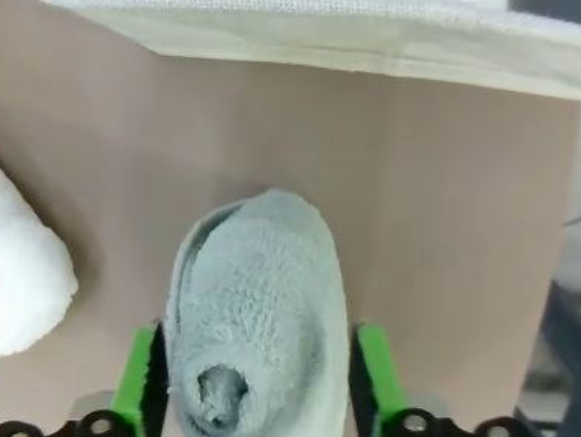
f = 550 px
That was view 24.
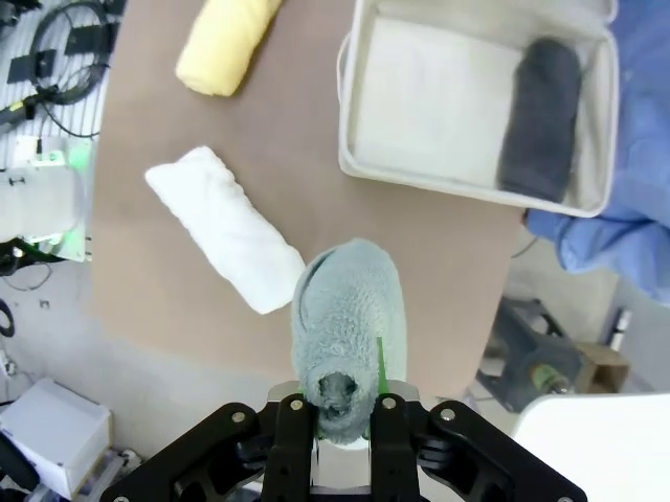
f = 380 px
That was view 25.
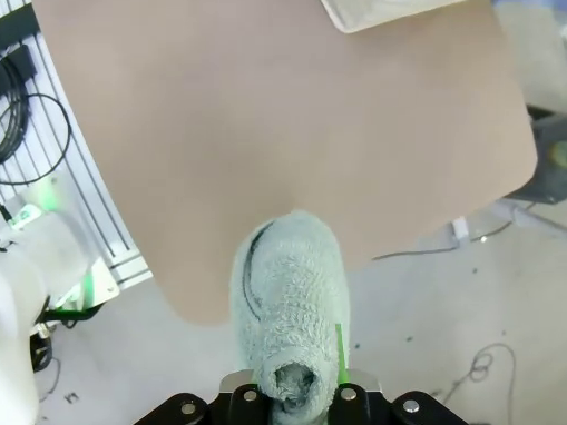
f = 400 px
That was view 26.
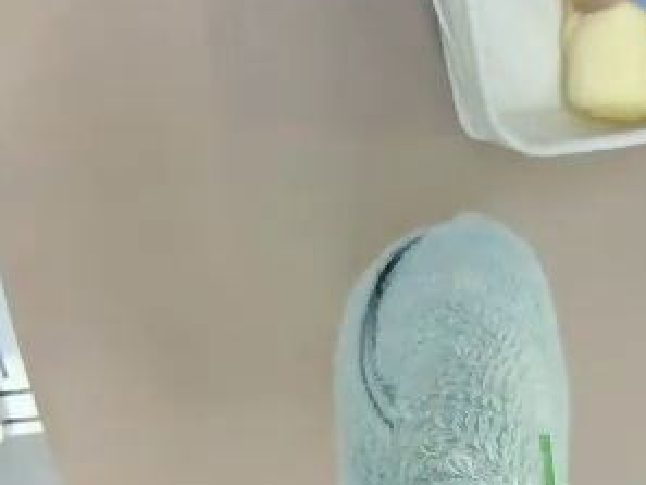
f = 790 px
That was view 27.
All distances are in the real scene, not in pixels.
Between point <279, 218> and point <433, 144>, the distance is 11.7 centimeters.
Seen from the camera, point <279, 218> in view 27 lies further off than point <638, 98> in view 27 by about 10.8 centimeters.
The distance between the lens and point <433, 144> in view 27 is 52.9 centimeters.
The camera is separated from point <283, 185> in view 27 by 53.9 centimeters.
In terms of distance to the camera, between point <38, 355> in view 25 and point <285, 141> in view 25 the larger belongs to point <38, 355> in view 25.
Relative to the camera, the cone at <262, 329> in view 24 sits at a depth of 12.9 centimeters.
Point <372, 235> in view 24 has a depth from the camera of 30.0 centimeters.
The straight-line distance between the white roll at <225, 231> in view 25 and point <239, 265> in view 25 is 4.0 centimeters.
